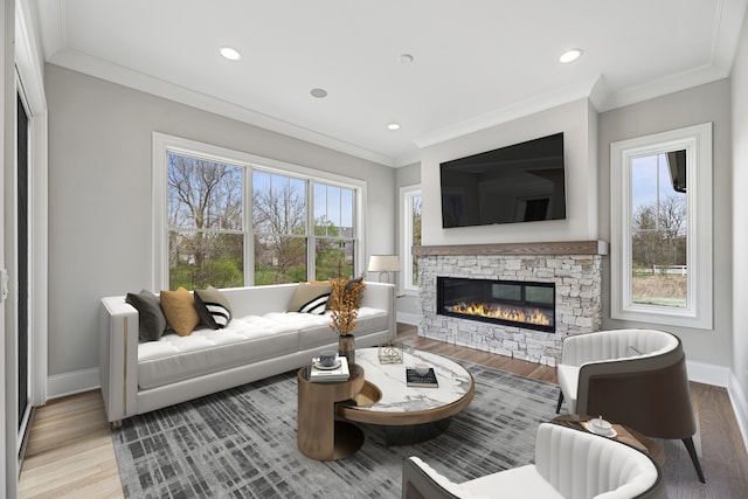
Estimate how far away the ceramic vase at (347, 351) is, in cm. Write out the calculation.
Edge pixels: (349, 333), (349, 364)
Real size ~ 21.0 cm
Size in the image = 364 - 333 = 31 px
Focal length ~ 340 px
Depth = focal length * real size / size in the image = 340 * 21.0 / 31 = 230.3 cm
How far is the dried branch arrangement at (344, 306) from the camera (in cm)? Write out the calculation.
Edge pixels: (348, 278), (340, 337)
Real size ~ 39.4 cm
Size in the image = sqrt((348 - 340)**2 + (337 - 278)**2) = 60 px
Depth = focal length * real size / size in the image = 340 * 39.4 / 60 = 223.3 cm
